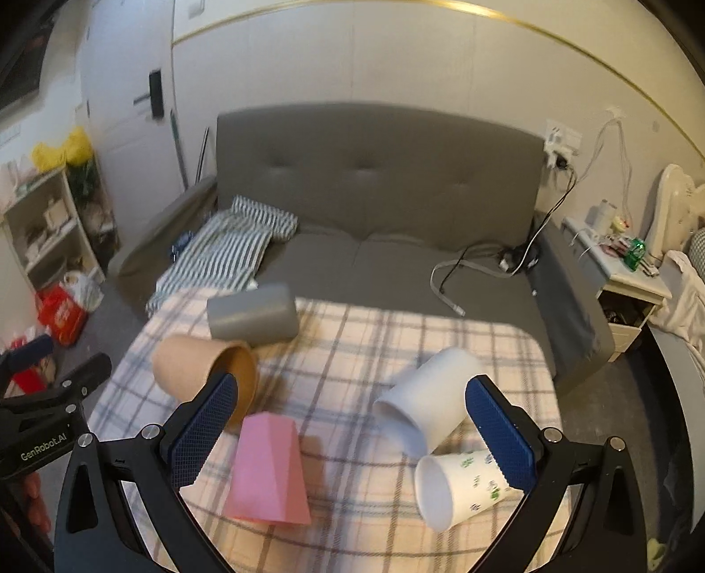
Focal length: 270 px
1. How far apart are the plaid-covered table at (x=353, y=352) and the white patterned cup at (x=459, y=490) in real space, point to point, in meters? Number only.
0.207
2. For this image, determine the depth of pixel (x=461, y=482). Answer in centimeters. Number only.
15.0
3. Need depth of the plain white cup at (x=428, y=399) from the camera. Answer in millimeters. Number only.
208
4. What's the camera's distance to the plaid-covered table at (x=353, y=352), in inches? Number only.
12.8
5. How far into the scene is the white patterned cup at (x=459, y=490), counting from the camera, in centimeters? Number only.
14.5
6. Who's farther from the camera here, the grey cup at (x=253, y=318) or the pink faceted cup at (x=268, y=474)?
grey cup
